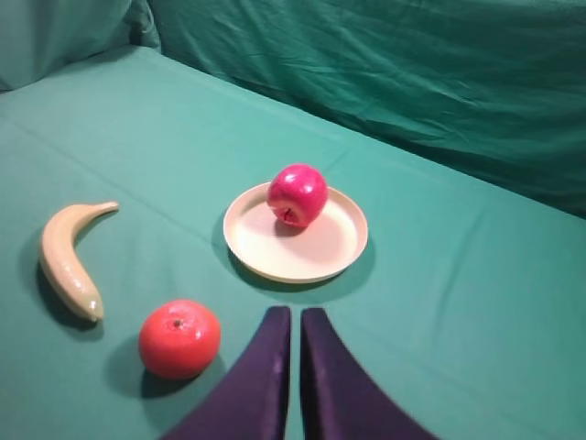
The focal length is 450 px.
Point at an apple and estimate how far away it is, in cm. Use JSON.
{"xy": [298, 194], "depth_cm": 51.2}
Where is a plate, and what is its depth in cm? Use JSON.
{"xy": [320, 253], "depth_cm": 53.5}
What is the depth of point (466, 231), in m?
0.59
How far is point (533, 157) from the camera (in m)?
0.63
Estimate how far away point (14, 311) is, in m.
0.46
